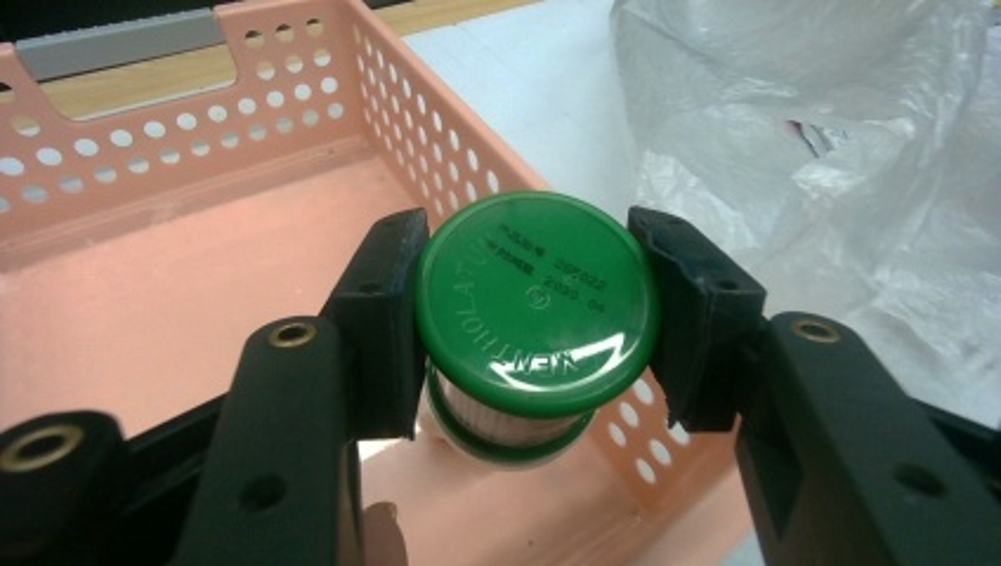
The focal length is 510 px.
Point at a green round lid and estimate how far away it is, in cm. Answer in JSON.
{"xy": [537, 291], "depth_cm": 7.4}
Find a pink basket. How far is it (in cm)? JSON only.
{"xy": [192, 206], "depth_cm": 27.3}
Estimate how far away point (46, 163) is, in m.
0.24
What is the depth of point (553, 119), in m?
0.34
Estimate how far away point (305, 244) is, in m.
0.26
